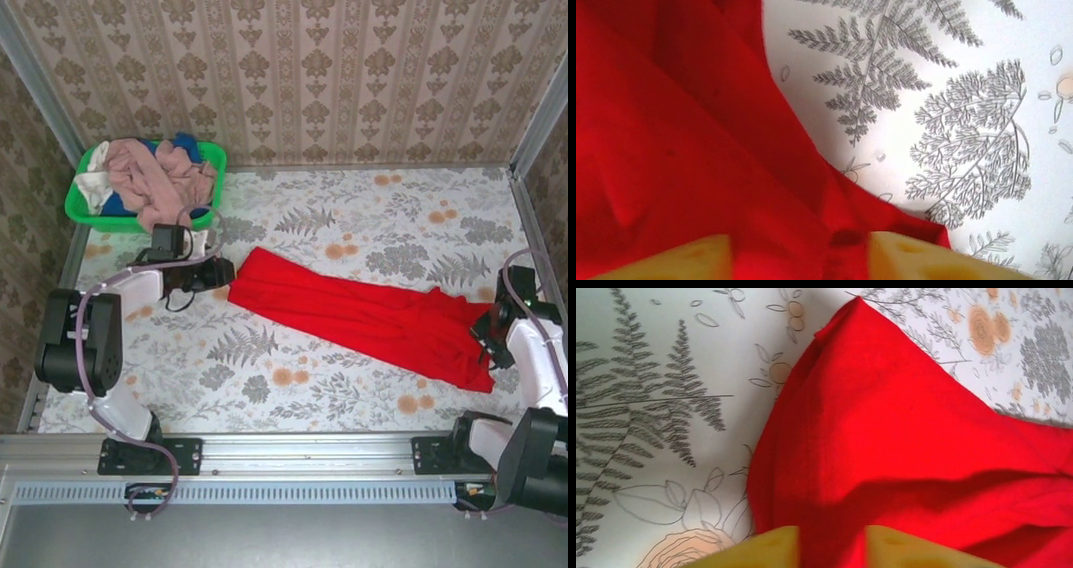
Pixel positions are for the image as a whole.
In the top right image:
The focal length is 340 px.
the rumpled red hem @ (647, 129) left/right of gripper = left
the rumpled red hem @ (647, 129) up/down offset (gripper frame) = up: 1 inch
